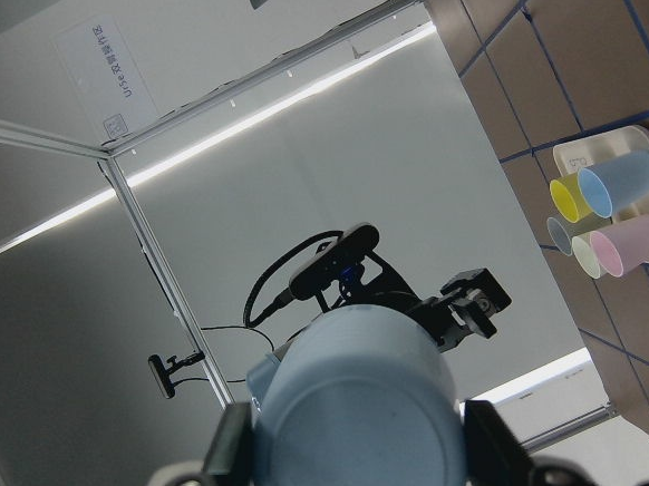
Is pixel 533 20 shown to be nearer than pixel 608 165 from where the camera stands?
No

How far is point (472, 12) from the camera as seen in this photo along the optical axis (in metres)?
1.05

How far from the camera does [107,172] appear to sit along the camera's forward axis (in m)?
1.35

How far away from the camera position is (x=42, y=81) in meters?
2.59

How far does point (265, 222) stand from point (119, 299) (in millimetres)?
849

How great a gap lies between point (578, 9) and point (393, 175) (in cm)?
182.9

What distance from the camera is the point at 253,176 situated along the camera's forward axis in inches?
101.24

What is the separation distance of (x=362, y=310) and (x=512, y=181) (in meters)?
1.22

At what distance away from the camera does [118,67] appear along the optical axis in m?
2.57

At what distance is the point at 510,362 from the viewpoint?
8.394 ft

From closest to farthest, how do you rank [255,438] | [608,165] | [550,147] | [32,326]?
1. [255,438]
2. [608,165]
3. [550,147]
4. [32,326]

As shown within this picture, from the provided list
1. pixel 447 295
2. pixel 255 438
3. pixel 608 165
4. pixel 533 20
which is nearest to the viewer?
pixel 255 438

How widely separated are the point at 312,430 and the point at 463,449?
0.04m

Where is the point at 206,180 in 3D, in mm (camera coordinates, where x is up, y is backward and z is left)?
(317, -2588, 592)

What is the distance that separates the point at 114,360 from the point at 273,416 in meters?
2.79

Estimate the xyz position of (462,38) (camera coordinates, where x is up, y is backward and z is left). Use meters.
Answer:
(0.466, -1.168, -0.314)

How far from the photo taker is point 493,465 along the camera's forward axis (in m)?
0.13

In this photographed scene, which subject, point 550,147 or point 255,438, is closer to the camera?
point 255,438

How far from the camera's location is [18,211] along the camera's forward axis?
2.63 metres

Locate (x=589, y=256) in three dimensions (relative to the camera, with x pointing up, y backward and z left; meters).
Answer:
(-0.023, -0.839, -0.430)

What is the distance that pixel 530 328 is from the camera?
2.54 m

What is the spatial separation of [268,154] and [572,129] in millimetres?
1836

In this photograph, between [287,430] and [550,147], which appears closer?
[287,430]
